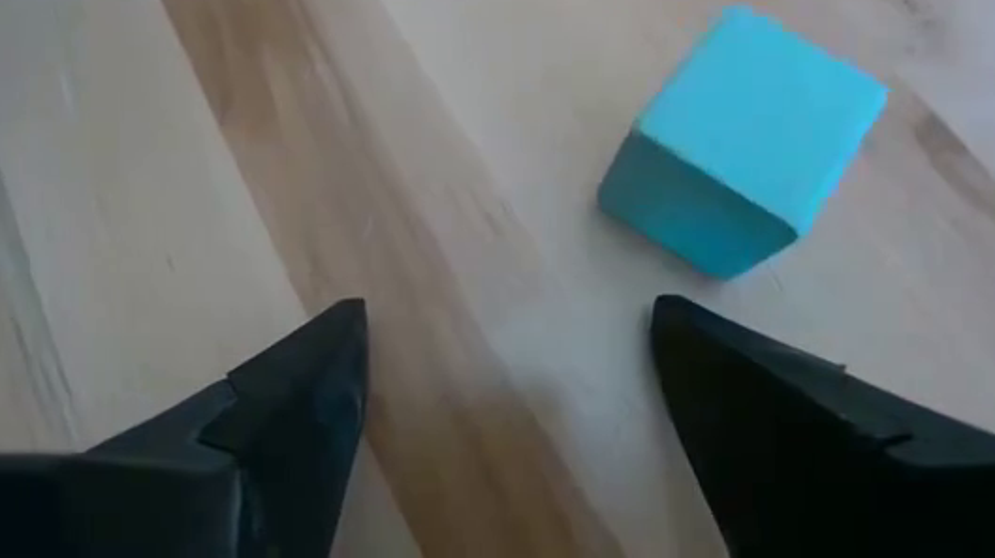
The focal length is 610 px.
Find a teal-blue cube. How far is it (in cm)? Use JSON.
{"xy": [738, 151], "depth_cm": 8.8}
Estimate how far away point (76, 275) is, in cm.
11.5
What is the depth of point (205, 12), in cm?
13.4
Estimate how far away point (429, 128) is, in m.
0.12
